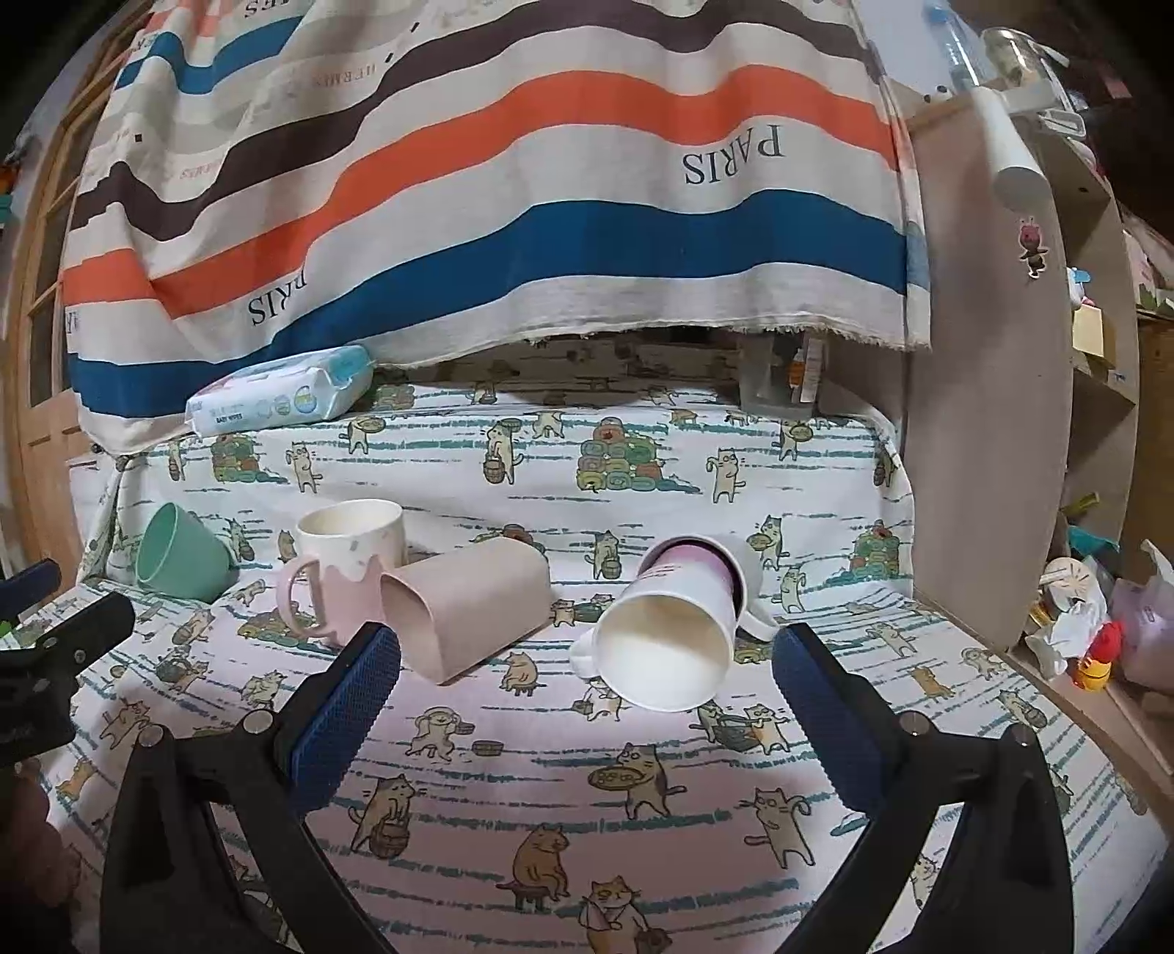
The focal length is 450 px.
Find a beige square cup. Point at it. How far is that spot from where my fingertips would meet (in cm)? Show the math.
Where the fingertips would meet: at (591, 619), depth ~ 12.9 cm
Beige square cup: at (454, 607), depth ~ 25.1 cm
Ahead = object depth - fingertip depth = 25.1 - 12.9 = 12.2 cm
Right of the fingertips ~ -7.9 cm
Down from the fingertips ~ 3.0 cm
Distance = sqrt(ahead**2 + right**2 + down**2) = sqrt(12.2**2 + (-7.9)**2 + 3.0**2) = 14.8 cm
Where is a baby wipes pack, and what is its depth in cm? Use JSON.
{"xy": [303, 389], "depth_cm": 34.6}
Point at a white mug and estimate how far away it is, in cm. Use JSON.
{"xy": [352, 541], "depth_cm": 25.9}
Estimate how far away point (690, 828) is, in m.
0.16
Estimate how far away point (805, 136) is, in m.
0.25
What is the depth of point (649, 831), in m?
0.16
